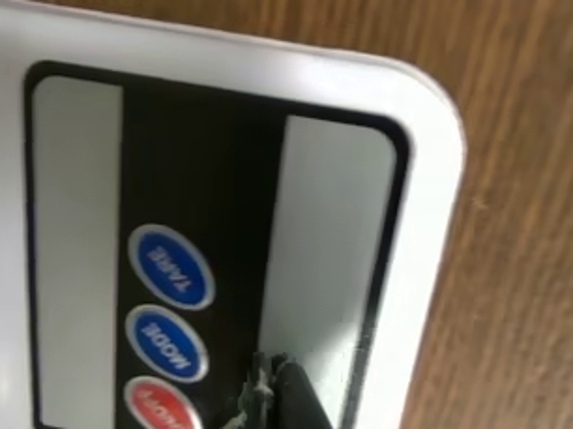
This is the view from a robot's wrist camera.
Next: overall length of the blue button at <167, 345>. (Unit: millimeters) ~16mm
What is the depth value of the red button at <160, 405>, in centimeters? ~10.3cm
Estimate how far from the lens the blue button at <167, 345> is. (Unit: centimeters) ~9.8cm
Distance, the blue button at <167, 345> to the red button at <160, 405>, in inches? ~0.5in
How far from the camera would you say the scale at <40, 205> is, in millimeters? ~94mm
